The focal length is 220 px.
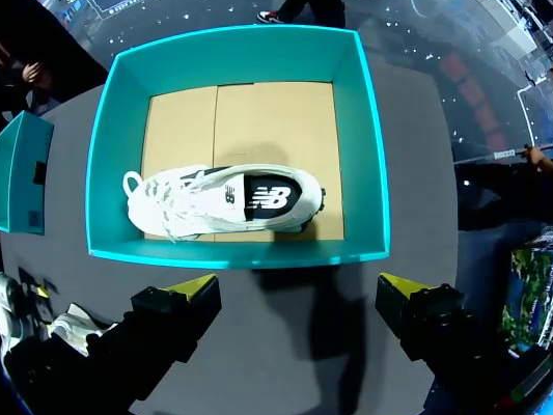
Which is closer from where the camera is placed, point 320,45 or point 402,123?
point 320,45

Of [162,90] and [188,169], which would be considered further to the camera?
[162,90]

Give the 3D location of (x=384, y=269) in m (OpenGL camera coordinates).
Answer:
(0.190, -0.113, -0.349)

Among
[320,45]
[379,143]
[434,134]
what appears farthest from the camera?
[434,134]

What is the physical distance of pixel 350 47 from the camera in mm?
242

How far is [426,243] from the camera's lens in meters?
0.354

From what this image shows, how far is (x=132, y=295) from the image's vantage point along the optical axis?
0.341m

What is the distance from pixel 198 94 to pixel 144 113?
11.4 centimetres

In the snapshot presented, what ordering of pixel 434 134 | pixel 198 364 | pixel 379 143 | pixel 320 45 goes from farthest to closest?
pixel 434 134
pixel 198 364
pixel 320 45
pixel 379 143

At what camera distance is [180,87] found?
1.113ft

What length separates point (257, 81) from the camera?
1.143 ft

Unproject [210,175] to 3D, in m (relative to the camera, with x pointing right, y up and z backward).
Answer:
(-0.076, 0.035, -0.242)

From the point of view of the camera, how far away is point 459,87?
1114mm

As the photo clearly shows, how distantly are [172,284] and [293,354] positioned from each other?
9.79 inches

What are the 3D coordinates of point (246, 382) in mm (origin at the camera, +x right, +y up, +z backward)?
(-70, -348, -334)

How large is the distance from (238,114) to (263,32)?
15.0 centimetres

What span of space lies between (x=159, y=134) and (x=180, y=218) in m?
0.194

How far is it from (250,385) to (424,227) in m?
0.470

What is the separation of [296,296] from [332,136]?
276 mm

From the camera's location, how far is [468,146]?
1.093 m

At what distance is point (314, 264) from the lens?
209 millimetres

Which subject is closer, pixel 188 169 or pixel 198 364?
pixel 188 169

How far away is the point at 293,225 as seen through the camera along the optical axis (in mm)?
267
